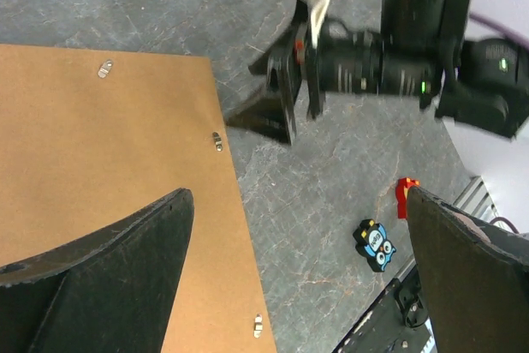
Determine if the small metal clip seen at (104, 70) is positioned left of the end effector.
Yep.

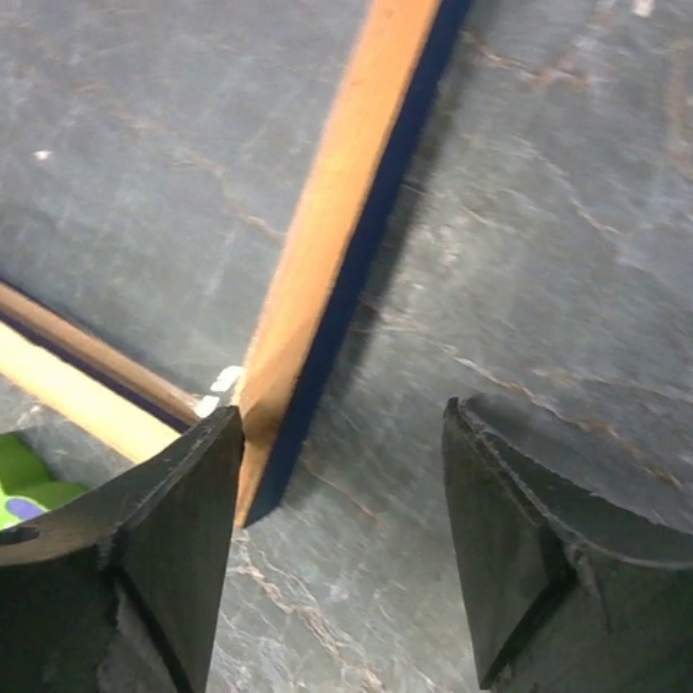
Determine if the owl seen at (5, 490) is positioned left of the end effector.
Yep.

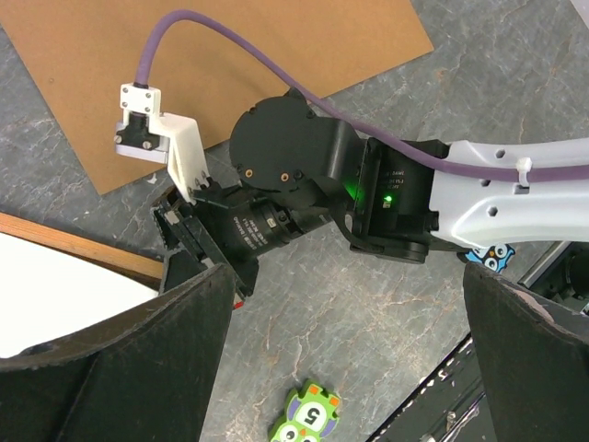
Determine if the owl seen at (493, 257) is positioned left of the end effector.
Nope.

